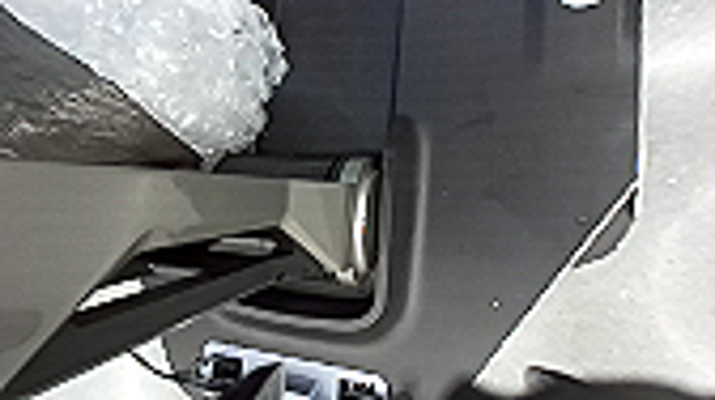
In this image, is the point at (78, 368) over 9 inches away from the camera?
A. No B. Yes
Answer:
A.
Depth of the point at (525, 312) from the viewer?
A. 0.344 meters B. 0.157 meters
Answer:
A.
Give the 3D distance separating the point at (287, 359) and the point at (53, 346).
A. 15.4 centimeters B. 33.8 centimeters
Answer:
B.
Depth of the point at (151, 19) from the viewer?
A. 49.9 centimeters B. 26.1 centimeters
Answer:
B.
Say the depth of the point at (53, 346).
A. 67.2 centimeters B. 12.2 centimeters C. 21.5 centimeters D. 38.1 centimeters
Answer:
B.
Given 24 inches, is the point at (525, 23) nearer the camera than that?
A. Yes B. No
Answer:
A.
